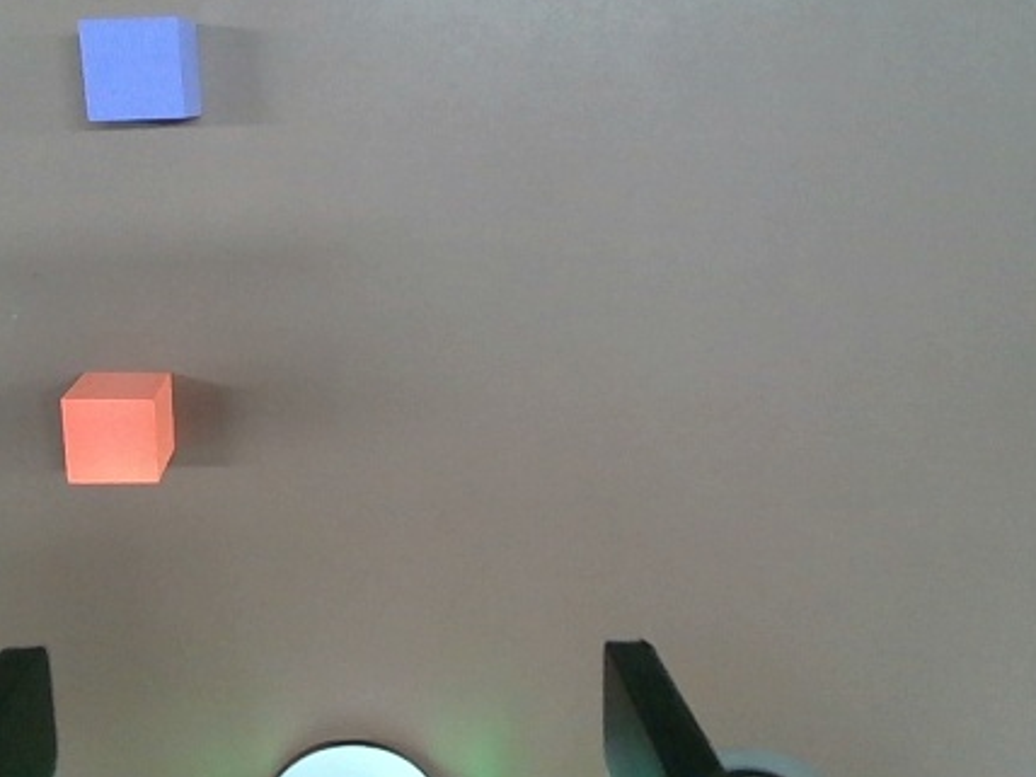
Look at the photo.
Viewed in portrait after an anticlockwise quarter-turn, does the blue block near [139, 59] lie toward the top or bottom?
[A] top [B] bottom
[B]

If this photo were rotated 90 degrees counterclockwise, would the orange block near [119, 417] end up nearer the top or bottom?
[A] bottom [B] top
[A]

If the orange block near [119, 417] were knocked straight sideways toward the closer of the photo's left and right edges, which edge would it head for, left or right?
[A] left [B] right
[A]

